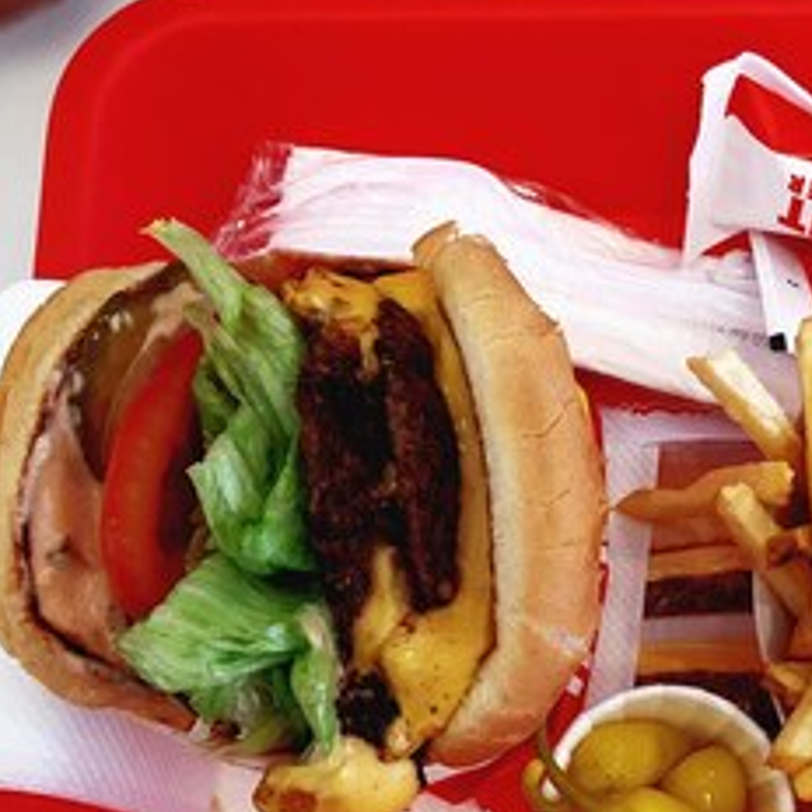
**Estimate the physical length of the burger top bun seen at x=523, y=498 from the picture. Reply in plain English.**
0.099m.

